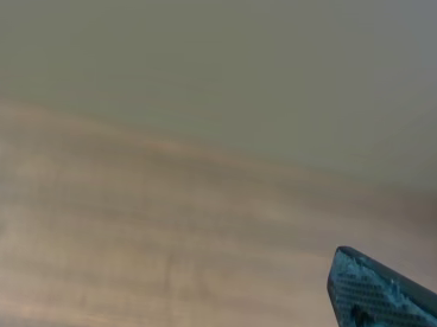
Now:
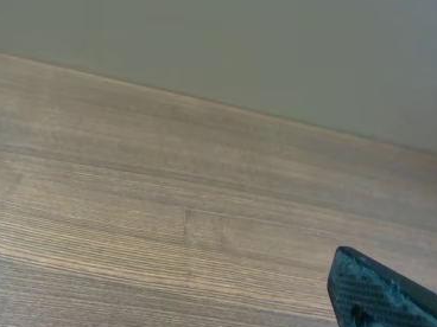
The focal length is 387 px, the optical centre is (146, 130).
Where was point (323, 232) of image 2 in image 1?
[304, 277]
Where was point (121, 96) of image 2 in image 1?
[107, 139]
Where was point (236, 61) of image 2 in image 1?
[218, 104]
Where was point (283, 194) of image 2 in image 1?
[264, 236]
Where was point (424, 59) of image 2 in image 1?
[394, 103]
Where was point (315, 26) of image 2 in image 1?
[291, 72]
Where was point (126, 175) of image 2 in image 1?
[110, 220]
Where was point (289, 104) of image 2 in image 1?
[269, 145]
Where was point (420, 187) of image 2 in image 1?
[398, 226]
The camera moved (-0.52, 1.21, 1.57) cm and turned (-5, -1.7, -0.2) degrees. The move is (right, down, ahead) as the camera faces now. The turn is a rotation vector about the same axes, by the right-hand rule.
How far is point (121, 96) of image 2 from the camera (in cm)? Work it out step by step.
Same point in image 1: (107, 139)
Lens distortion: small
Without the rotation = (107, 139) rotated by (5, 1.7, 0.2) degrees = (119, 105)
Parallax in y = 105 - 96 = 9 px, too small to triangulate
Estimated depth ≈ 56.6 cm
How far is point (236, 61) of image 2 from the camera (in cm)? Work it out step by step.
Same point in image 1: (218, 104)
Lens distortion: small
Without the rotation = (218, 104) rotated by (5, 1.7, 0.2) degrees = (231, 70)
Parallax in y = 70 - 61 = 9 px, too small to triangulate
Estimated depth ≈ 59.5 cm
